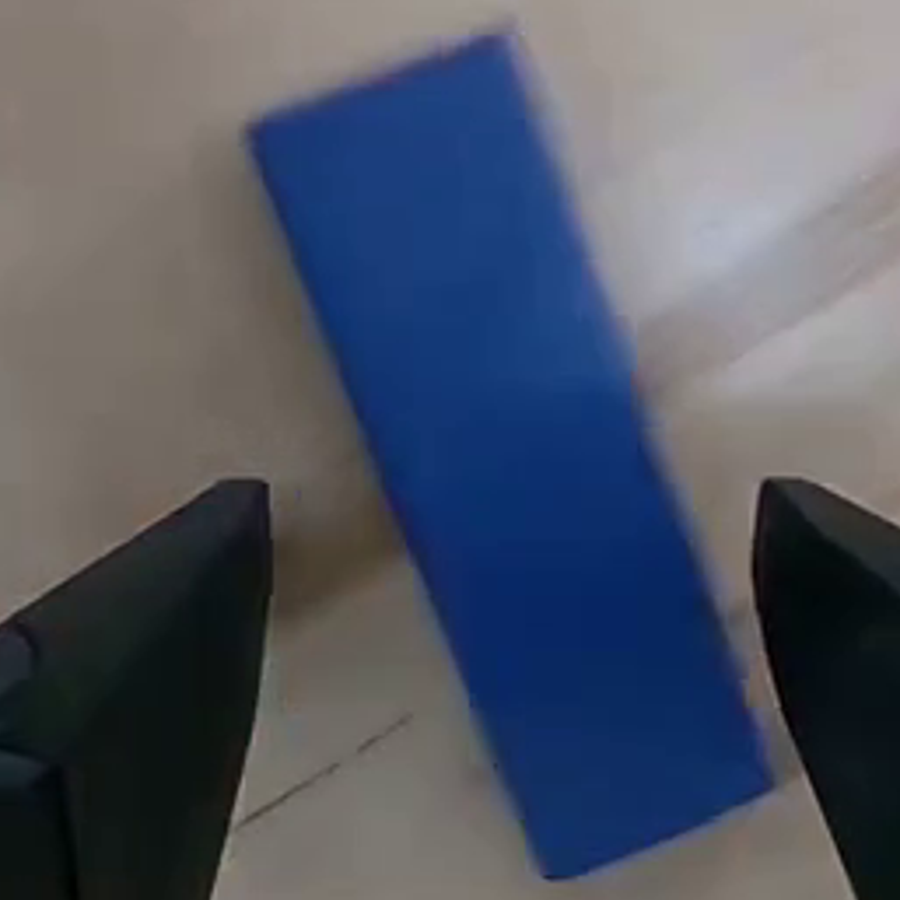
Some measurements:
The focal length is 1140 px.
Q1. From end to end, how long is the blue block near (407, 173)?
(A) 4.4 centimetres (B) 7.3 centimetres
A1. (B) 7.3 centimetres

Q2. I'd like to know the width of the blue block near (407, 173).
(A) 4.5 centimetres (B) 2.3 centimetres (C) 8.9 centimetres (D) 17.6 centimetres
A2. (B) 2.3 centimetres

